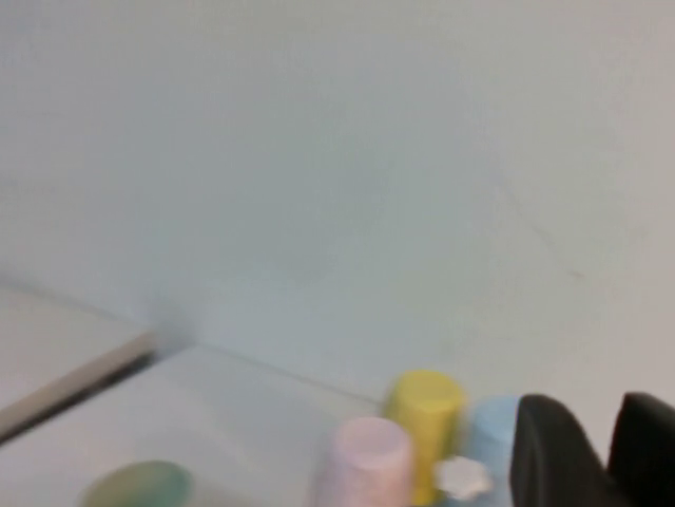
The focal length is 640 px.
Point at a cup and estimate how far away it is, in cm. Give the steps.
Position in the image: (138, 487)
Endpoints: (92, 483), (191, 483)
Size in the image = 191 - 92 = 99 px
True size: about 7.5 cm
Depth = focal length * true size / size in the image = 640 * 7.5 / 99 = 48.5 cm
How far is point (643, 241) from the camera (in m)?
0.503
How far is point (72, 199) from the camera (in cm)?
90.3
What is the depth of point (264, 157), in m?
0.693
